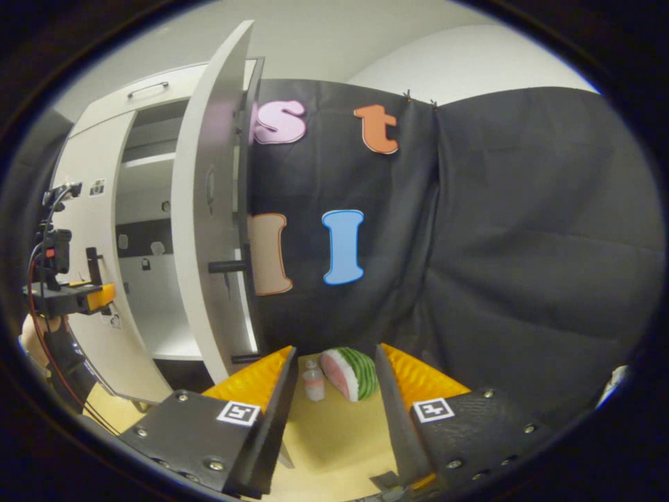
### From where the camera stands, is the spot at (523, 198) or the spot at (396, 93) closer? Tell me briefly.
The spot at (523, 198), it seems.

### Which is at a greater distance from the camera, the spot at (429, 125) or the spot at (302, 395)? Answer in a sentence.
The spot at (429, 125) is further away.

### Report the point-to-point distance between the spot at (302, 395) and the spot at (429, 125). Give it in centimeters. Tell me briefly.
Roughly 119.5 cm.

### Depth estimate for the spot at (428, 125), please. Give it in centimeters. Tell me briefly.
About 70.7 cm.

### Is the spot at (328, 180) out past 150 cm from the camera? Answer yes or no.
No.

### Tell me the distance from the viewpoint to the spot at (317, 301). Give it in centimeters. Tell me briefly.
About 69.3 cm from the camera.

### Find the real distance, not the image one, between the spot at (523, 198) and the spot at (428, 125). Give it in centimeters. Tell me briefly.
Best guess: 50.6 cm.

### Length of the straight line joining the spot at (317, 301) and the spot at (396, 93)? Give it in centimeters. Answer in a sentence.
I'd say 101.8 cm.

